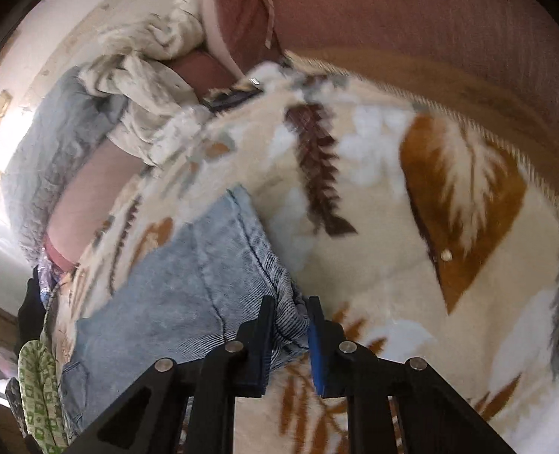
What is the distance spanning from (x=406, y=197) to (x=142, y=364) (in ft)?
0.97

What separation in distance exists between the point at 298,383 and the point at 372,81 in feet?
1.12

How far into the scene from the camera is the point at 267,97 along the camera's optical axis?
1.113 feet

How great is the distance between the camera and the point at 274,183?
0.807ft

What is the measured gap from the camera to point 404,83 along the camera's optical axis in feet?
0.74

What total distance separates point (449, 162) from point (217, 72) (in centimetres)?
58.5

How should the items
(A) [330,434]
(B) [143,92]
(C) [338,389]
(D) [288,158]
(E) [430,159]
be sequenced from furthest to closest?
1. (B) [143,92]
2. (D) [288,158]
3. (E) [430,159]
4. (A) [330,434]
5. (C) [338,389]

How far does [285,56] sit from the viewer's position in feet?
1.29

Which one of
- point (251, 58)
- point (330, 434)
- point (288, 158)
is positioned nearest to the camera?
point (330, 434)

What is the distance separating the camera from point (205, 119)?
1.344ft

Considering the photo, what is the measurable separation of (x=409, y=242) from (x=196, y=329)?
17.7 cm

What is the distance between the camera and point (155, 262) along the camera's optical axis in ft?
0.79

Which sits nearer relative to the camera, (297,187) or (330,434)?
(330,434)

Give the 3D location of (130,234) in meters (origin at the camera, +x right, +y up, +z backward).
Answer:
(-0.298, -0.010, -0.393)

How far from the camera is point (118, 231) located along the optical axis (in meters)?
0.44

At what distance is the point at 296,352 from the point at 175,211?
0.28 m

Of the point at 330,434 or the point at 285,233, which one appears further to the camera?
the point at 285,233

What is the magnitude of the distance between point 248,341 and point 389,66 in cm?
35.6

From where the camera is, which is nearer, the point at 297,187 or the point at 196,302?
the point at 196,302

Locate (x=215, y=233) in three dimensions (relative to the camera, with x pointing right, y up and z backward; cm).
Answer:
(-5.9, -0.5, -20.7)

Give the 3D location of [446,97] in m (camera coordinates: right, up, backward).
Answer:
(0.196, 0.160, -0.189)

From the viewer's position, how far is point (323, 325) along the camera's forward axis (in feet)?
0.29

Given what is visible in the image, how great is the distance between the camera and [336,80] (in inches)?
10.66
